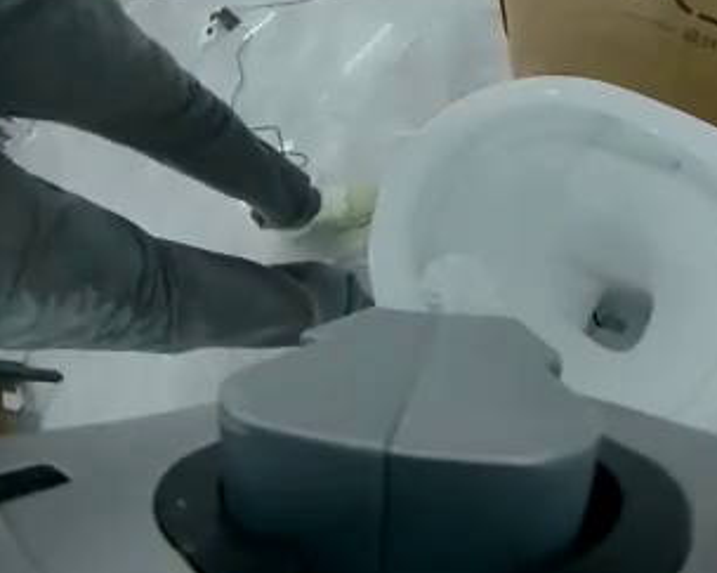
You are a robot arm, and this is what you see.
**Which is nearer in depth, point (298, 119) or the bowl located at (503, 140)?**
bowl located at (503, 140)

**Which is nearer in depth, point (248, 48) or point (470, 48)?**
point (470, 48)

**Which is nearer in depth, point (477, 86) or point (350, 64)?**
point (477, 86)

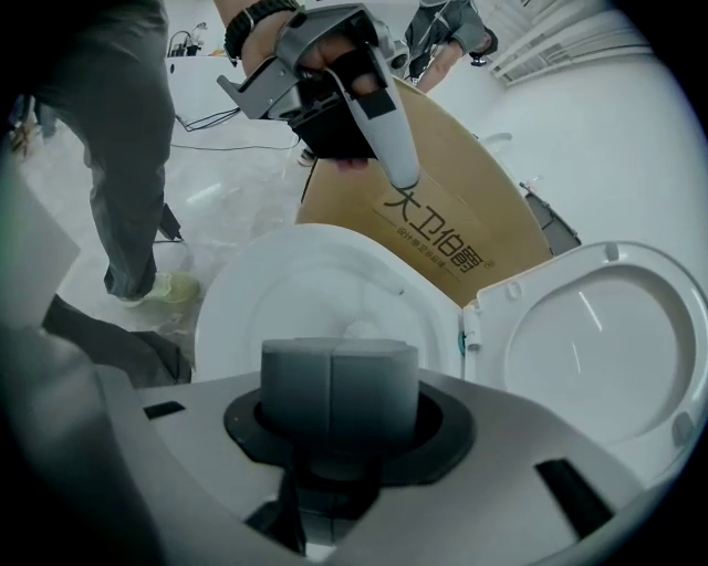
**Which is nearer in depth, point (304, 159) or point (355, 206)?**
point (355, 206)

**Which is nearer in depth, point (202, 219) or point (481, 231)?**
point (481, 231)

**Which is nearer in depth, point (345, 170) or point (399, 217)?**
point (345, 170)

